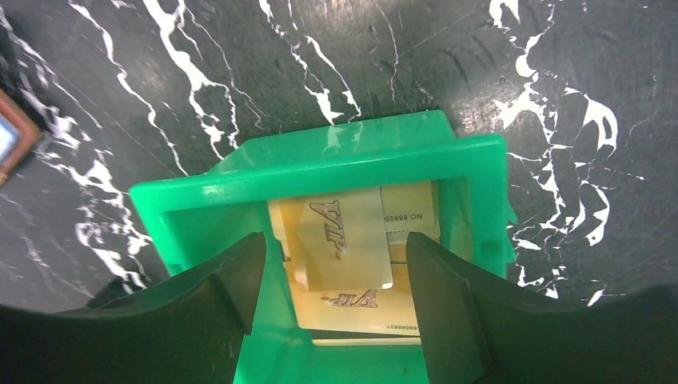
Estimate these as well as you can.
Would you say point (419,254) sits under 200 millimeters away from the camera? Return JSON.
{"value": true}
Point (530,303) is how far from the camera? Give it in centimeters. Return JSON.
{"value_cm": 6.8}
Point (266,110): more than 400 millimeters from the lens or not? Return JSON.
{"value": false}
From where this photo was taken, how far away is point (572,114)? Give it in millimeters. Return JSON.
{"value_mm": 157}
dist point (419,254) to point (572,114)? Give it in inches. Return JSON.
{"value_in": 4.1}
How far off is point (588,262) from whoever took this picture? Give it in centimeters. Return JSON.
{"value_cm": 18.9}
